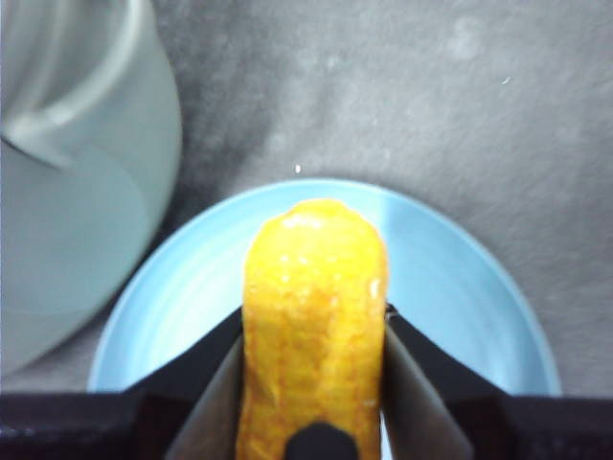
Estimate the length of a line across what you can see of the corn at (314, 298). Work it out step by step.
True span ≈ 5.1 cm
Endpoints: (309, 424), (319, 200)
Span in the image = sqrt((319 - 309)^2 + (424 - 200)^2) = 224 px
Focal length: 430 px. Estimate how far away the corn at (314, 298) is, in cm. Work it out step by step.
Depth = focal length * true span / span in the image = 430 * 5.1 / 224 = 9.8 cm
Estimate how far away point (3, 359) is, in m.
0.180
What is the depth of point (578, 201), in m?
0.213
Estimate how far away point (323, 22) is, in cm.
26.6
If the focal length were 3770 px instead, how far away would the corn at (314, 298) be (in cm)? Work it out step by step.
Depth = focal length * true span / span in the image = 3770 * 5.1 / 224 = 85.8 cm
